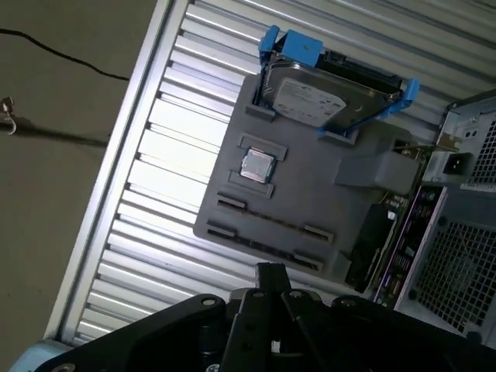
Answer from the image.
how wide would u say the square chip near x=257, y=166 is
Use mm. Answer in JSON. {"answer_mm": 36}
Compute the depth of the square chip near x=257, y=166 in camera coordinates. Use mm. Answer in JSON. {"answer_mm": 356}
